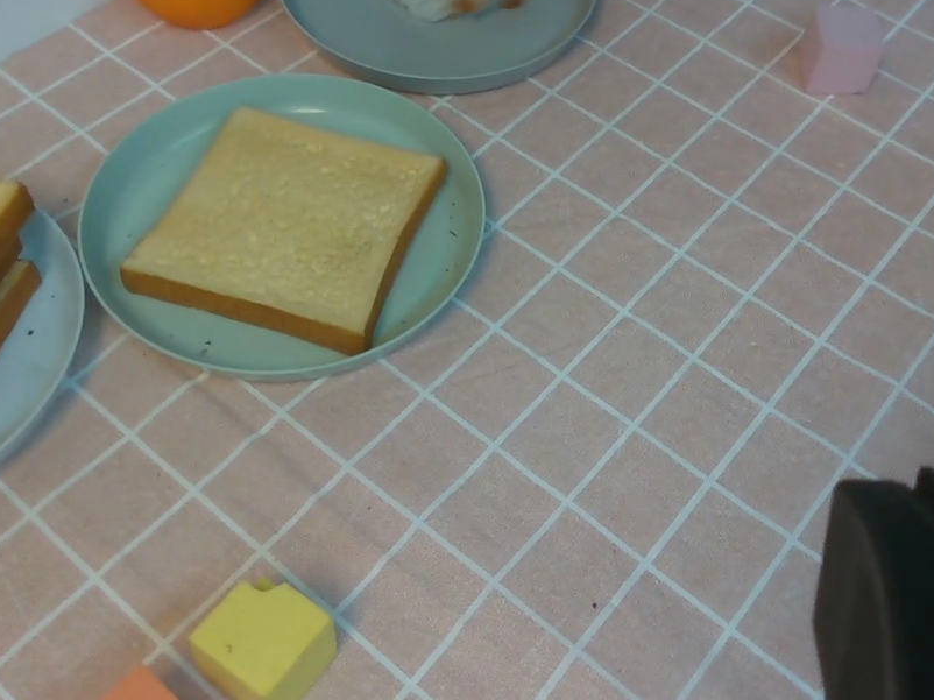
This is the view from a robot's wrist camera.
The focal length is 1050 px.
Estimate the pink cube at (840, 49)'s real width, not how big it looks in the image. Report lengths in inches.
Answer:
Best guess: 1.8 in.
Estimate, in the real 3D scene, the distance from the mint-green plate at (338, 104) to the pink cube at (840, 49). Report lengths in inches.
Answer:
The distance is about 10.7 in.
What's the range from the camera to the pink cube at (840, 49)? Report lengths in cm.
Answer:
It's about 57.1 cm away.
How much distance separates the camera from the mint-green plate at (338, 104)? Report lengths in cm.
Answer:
Close to 55.8 cm.
